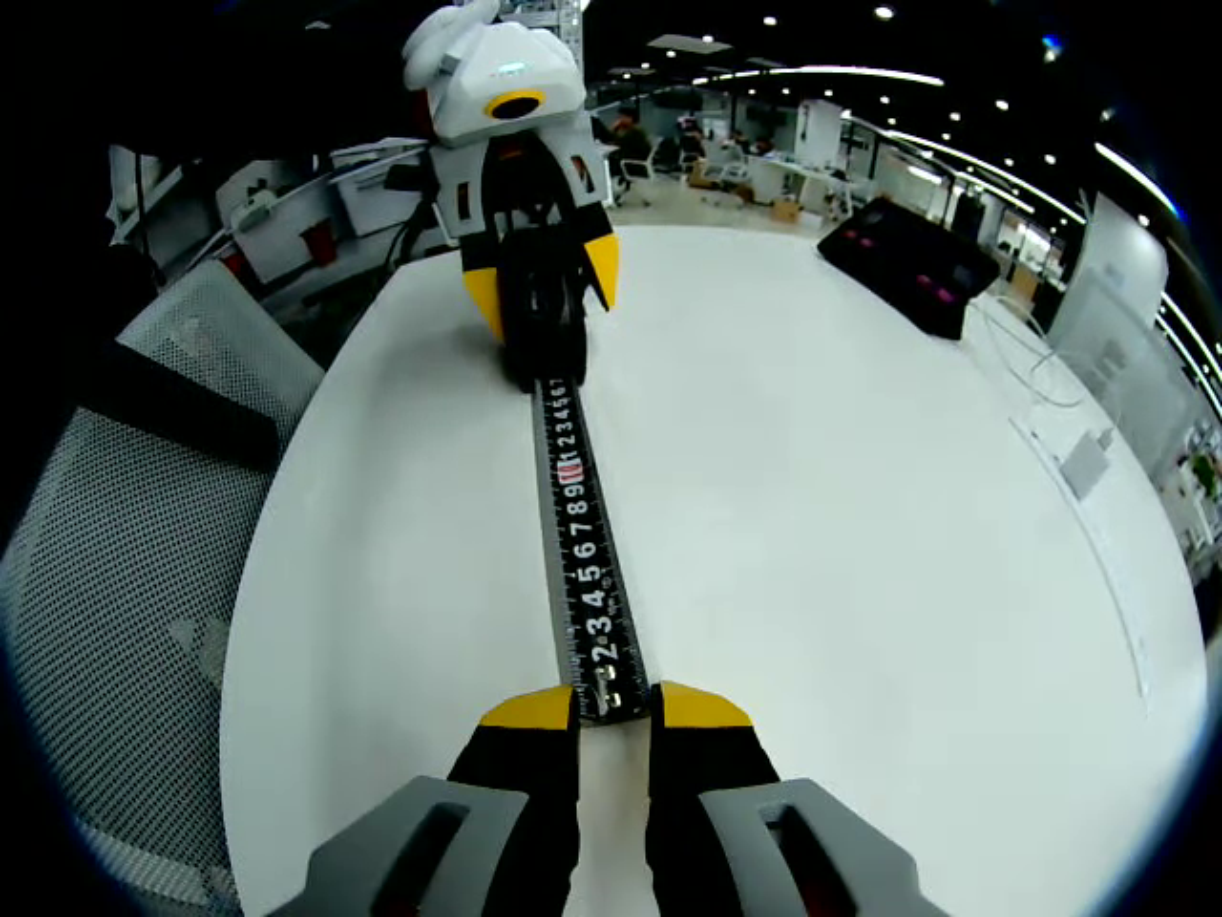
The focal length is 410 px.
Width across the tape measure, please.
2.6 cm
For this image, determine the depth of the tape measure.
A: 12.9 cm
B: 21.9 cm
A
